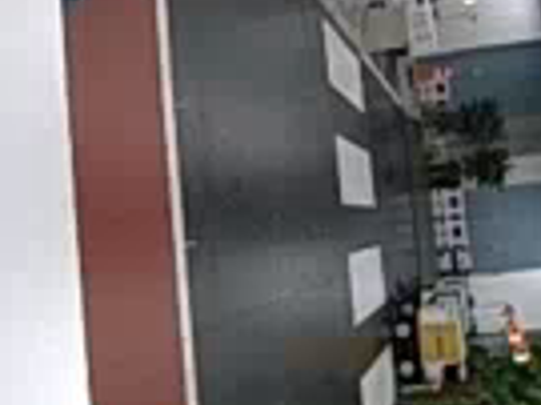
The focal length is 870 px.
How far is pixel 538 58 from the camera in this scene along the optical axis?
40.850 ft

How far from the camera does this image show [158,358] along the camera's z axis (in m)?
2.938

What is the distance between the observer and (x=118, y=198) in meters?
2.730

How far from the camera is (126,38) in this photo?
2907mm

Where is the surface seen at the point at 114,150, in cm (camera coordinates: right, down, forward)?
(-48.4, -16.8, 273.7)

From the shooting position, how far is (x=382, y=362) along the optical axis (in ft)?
26.951

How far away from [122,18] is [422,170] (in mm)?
10225

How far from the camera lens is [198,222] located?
3.470m

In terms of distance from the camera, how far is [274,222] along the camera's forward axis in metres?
4.726

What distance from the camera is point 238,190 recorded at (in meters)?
4.074

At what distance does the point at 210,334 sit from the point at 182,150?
733 millimetres

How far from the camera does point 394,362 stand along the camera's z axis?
896.7cm

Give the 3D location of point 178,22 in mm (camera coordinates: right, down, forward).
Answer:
(-367, -726, 3458)

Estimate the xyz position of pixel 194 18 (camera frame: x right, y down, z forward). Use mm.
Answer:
(-322, -788, 3665)
